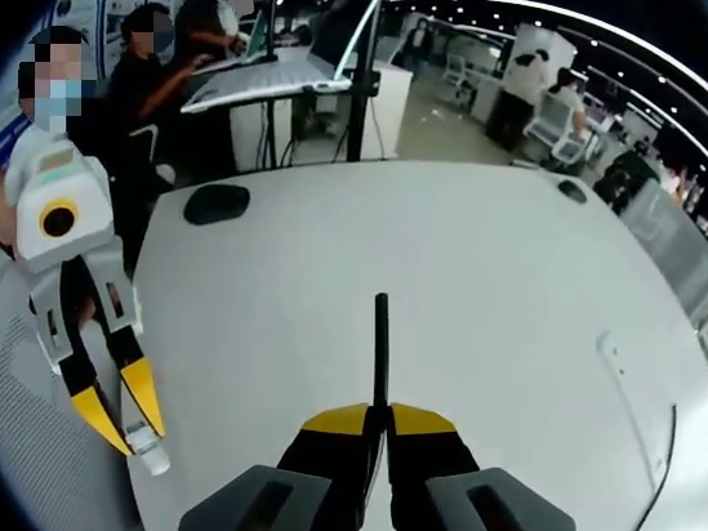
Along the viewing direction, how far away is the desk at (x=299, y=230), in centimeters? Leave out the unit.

33.9

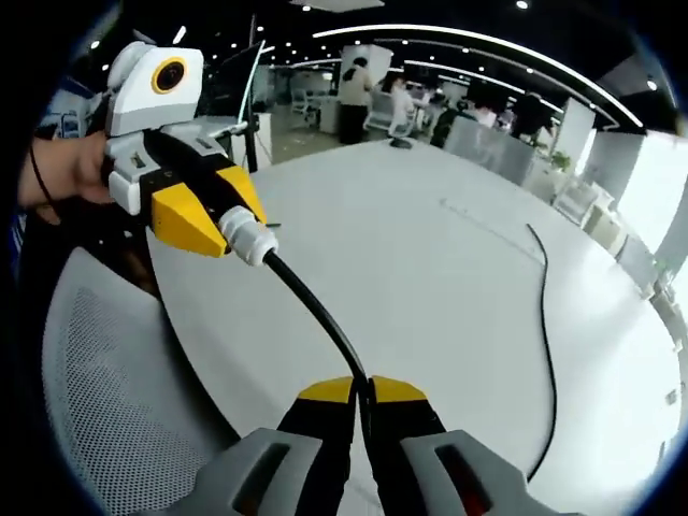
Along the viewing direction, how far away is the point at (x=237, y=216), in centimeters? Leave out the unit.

9.7

